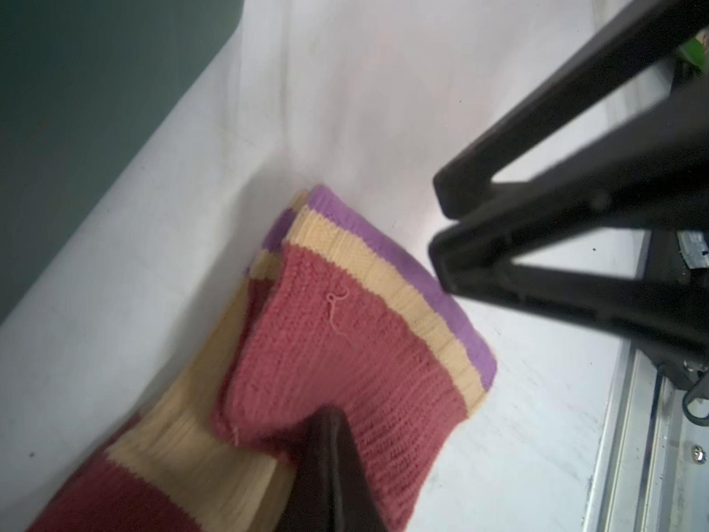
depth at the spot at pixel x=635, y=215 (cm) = 5.0
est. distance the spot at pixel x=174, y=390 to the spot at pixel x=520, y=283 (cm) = 9.2
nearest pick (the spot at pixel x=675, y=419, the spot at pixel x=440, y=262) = spot at pixel x=440, y=262
